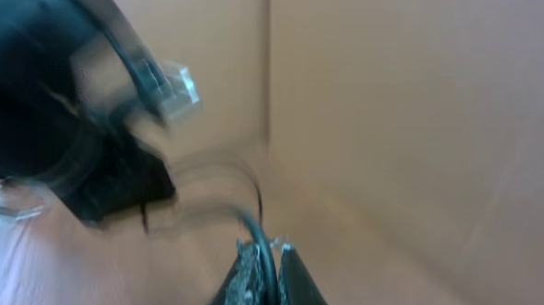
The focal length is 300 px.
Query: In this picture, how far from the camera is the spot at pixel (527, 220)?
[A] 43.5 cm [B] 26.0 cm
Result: A
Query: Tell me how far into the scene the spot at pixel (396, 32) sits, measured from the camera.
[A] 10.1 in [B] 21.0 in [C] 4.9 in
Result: B
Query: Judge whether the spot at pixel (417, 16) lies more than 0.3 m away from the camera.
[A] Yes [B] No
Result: A
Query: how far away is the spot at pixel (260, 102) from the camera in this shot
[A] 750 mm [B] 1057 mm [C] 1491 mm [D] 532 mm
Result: B
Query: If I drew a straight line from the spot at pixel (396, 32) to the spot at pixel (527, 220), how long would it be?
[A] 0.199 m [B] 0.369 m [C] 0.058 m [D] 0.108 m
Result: B
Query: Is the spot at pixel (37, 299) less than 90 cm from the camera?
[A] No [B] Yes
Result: B
